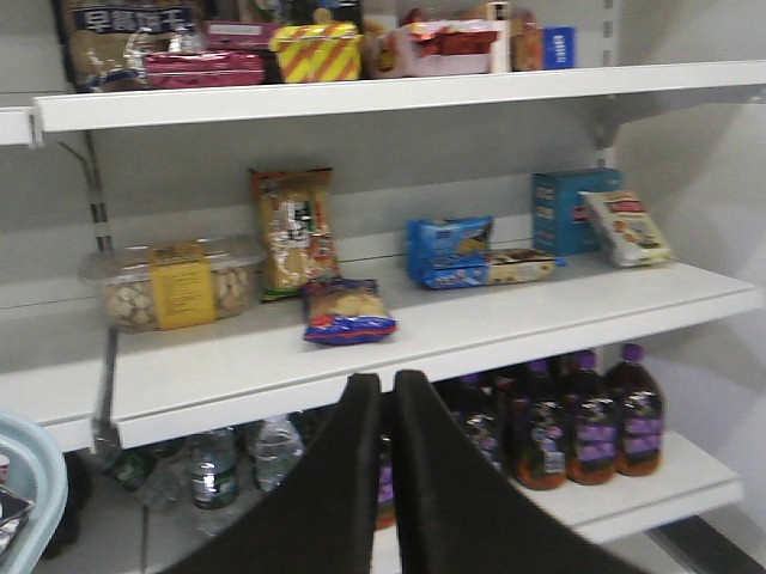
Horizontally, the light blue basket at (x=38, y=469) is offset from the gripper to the left.
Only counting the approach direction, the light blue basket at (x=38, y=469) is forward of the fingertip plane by 7 inches.
